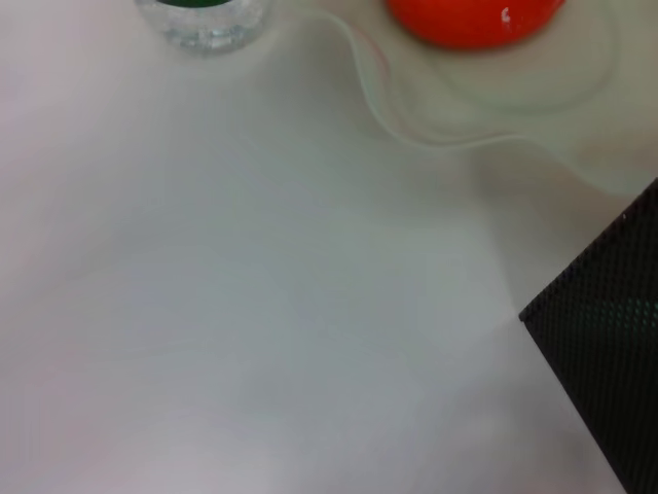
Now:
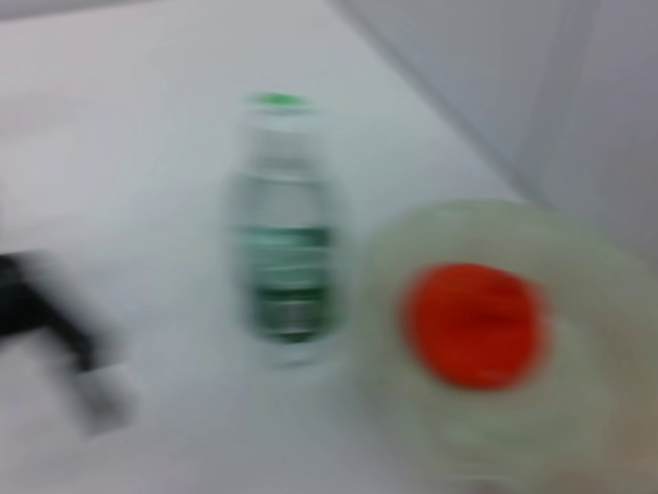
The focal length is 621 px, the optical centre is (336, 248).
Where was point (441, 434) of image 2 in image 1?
[495, 120]
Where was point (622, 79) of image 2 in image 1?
out of view
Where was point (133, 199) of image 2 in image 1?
out of view
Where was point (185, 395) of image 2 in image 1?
[129, 98]
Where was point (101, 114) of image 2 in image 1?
out of view
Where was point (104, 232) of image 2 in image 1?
out of view
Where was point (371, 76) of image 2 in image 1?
out of view
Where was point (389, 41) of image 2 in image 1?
out of view
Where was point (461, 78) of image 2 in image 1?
out of view
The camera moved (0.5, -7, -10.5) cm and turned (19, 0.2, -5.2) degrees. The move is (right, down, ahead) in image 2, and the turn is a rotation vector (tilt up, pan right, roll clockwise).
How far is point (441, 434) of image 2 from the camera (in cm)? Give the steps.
Match in image 1: (495, 120)
Lens distortion: small
Corrected for the turn = (495, 120) rotated by (-19, -0.2, 5.2) degrees = (493, 343)
Parallax in y = 343 - 434 = -91 px
Pixels from centre = 343 - 248 = 95 px
Depth = (focal length · move down - pixels from centre · move ahead) / parallax = (621 · (-7) - 95 · (-10.5)) / (-91) = (-4347 - (-997.5)) / (-91) = -3349.5 / (-91) = 36.8 cm
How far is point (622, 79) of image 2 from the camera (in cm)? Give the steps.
Match in image 1: out of view, so can't triangulate
Depth ≈ 37.8 cm
